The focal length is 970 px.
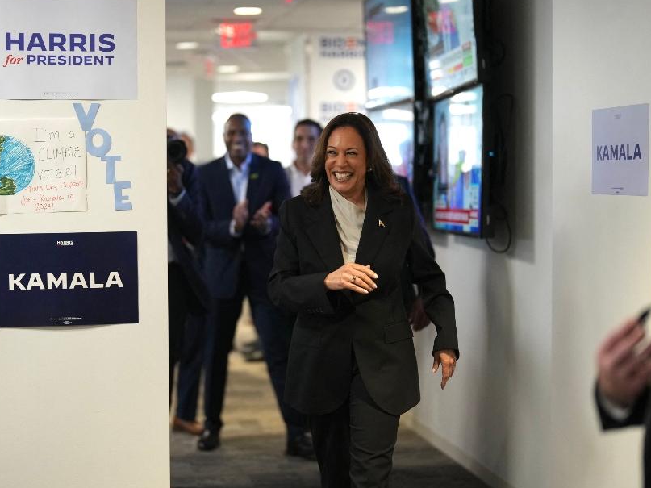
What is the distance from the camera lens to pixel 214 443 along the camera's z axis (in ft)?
17.7

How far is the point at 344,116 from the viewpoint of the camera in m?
3.47

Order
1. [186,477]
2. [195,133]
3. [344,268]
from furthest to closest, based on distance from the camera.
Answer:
[195,133] → [186,477] → [344,268]

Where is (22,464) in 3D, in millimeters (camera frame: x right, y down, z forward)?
(-1035, 753, 3244)

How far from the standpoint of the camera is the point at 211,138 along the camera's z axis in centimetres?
1767

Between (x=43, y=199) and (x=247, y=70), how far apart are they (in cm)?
1236

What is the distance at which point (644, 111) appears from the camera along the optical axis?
10.5 feet

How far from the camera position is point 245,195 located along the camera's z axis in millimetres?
5311

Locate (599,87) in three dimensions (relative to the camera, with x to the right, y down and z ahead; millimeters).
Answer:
(977, -559, 3514)

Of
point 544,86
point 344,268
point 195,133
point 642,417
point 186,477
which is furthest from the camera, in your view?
point 195,133

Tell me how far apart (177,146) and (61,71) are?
4.36 ft

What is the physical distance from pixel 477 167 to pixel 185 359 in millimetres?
2144

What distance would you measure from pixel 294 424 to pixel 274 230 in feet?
3.44

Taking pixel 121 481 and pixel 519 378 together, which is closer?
pixel 121 481

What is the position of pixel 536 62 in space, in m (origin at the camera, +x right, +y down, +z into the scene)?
(0.88, -0.76, 4.09)

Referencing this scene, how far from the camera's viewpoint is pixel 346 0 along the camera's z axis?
26.6 ft

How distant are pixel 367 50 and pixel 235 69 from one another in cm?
889

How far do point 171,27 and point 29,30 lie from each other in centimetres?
690

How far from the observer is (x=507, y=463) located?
446 centimetres

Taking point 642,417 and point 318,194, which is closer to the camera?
point 642,417

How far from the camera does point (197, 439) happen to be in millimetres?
5634

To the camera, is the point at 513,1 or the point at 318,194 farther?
the point at 513,1

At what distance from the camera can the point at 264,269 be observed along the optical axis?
5.24 metres
